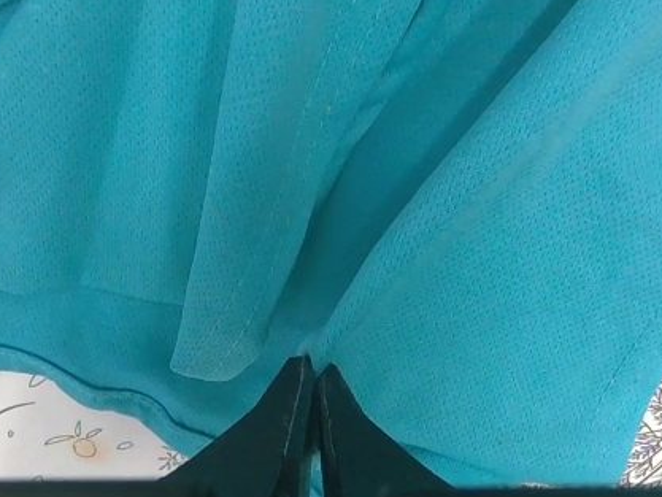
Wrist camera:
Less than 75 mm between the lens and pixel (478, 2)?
No.
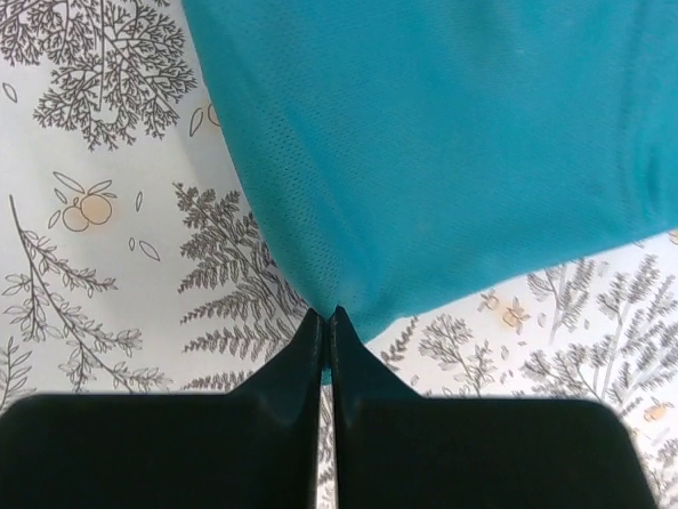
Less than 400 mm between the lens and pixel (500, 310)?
Yes.
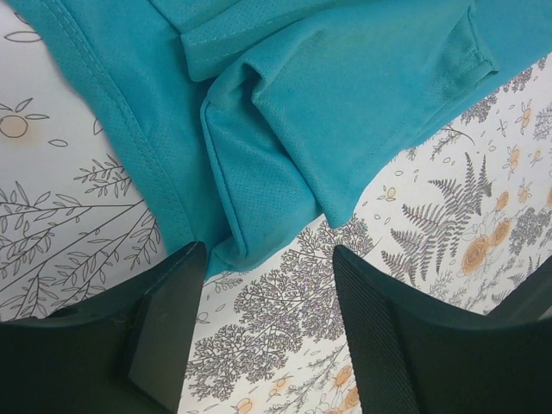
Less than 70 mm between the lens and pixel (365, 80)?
No.
